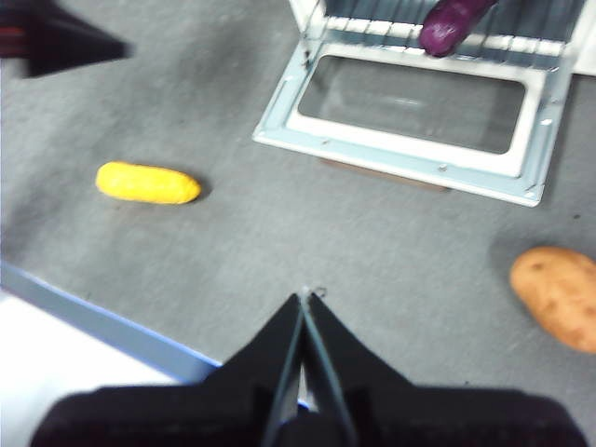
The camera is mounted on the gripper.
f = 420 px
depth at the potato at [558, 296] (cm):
32.8
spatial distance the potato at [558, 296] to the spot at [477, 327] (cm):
7.9
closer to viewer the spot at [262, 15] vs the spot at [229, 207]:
spot at [229, 207]
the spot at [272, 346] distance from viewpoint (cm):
9.4
